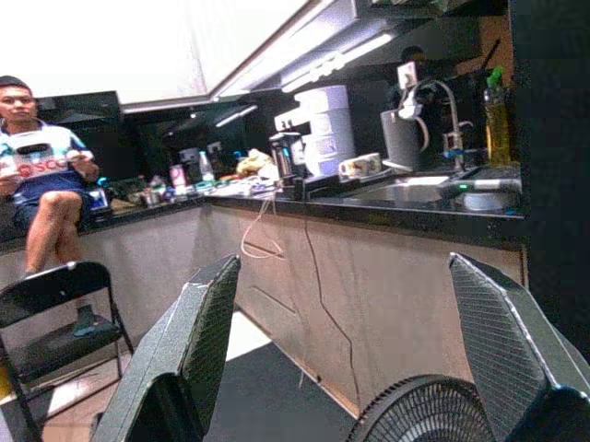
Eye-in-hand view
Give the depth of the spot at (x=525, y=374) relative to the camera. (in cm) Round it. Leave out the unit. 7
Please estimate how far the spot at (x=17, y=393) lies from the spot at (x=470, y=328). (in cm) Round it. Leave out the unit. 152
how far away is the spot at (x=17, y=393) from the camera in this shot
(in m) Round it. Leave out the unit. 1.18
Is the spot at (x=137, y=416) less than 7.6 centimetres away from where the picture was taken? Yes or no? Yes
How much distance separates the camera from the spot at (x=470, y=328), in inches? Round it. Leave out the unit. 4
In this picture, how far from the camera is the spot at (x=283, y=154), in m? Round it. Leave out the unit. 1.60
